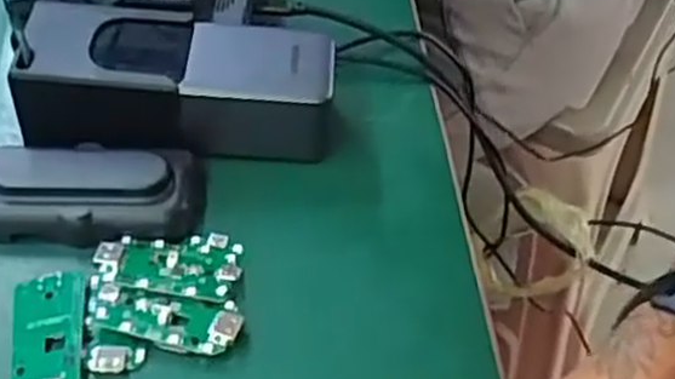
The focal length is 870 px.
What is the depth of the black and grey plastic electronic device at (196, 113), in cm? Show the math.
Edges: (10, 72), (333, 93)
Physical size ≈ 17.0 cm
Size in the image = √((333 − 10)² + (93 − 72)²) = 324 px
Depth = focal length × physical size ÷ size in the image = 870 × 17.0 ÷ 324 = 45.6 cm
